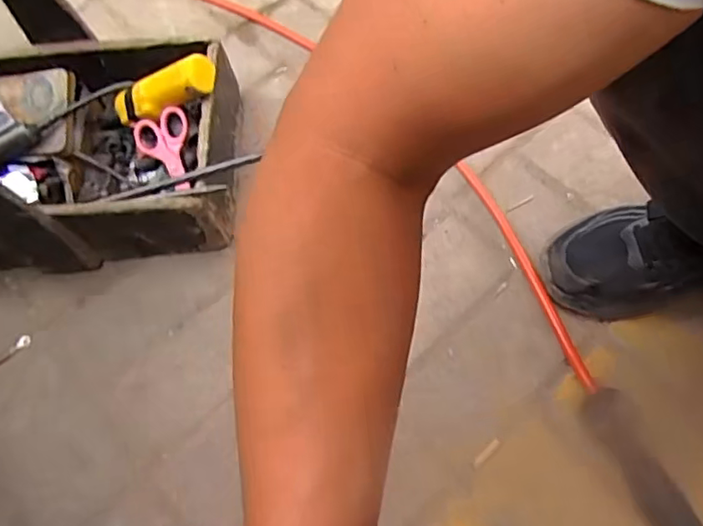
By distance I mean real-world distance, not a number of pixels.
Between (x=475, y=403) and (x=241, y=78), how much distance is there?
1.644 ft

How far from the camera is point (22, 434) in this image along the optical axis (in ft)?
1.876

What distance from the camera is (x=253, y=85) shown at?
2.441 ft

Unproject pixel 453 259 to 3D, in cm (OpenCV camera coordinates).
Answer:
(11.0, -0.5, 59.5)

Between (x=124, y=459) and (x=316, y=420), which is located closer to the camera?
(x=316, y=420)

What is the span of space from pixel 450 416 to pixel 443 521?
88 mm

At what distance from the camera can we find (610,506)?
0.483 metres

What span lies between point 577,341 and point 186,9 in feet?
2.238

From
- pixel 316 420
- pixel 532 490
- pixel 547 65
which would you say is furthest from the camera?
pixel 532 490

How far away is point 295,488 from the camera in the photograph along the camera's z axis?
214 millimetres

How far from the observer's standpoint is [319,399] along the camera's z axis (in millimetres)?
219

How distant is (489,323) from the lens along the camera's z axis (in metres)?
0.561

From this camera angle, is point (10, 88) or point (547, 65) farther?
point (10, 88)

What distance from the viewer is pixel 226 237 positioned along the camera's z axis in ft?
2.054

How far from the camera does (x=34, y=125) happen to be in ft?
2.102

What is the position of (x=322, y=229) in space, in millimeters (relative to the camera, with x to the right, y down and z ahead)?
(-10, -13, 220)

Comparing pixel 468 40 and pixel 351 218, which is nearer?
pixel 468 40

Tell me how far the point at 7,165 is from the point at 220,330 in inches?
11.64

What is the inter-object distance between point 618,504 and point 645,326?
6.53 inches

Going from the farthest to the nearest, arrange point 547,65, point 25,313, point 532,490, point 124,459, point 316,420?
point 25,313, point 124,459, point 532,490, point 316,420, point 547,65

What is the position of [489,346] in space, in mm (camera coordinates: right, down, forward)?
(137, 81, 549)

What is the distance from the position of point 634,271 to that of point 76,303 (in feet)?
1.858

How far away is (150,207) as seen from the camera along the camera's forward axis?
555 millimetres
